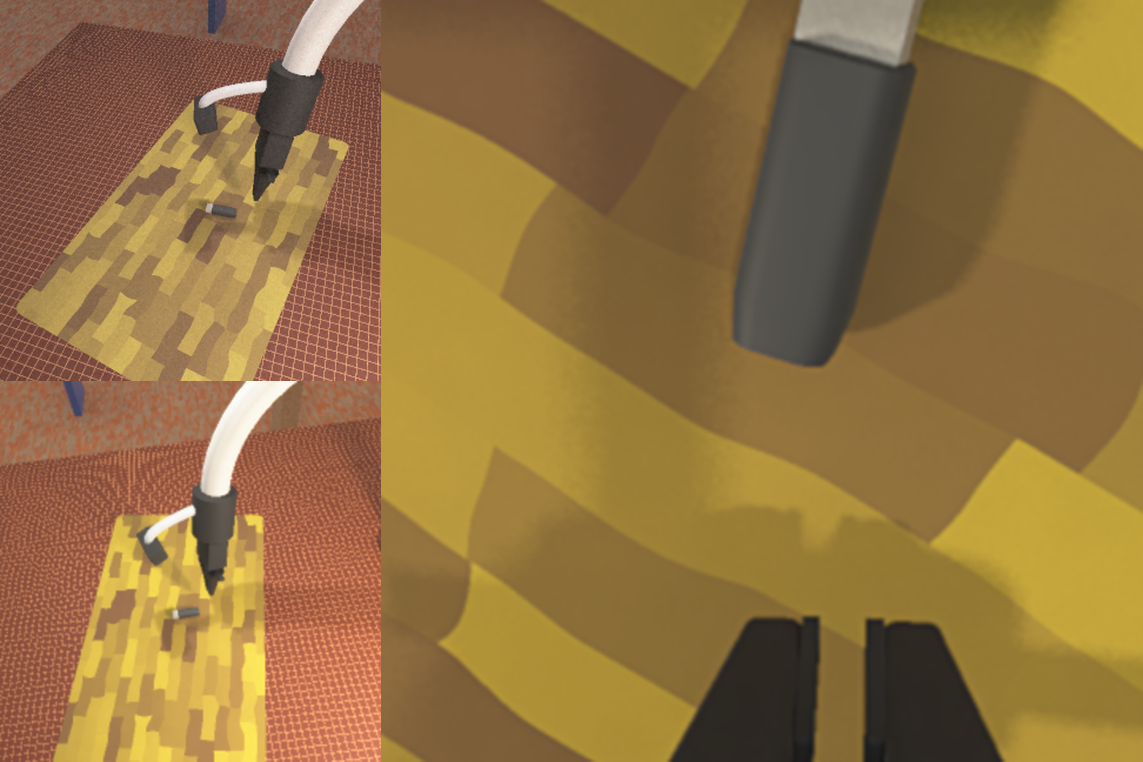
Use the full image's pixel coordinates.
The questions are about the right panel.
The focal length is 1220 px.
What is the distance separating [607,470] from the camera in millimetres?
175

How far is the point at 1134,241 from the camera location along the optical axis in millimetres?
144

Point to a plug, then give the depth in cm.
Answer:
(826, 163), 13.8 cm

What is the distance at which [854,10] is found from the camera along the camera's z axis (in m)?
0.134

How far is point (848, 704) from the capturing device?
6.88 inches

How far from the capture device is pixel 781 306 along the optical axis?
145mm

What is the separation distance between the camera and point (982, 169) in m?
0.147

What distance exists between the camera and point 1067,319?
149 millimetres

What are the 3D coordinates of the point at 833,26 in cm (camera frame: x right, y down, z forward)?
(0.8, -3.9, 13.5)

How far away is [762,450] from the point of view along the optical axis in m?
0.167
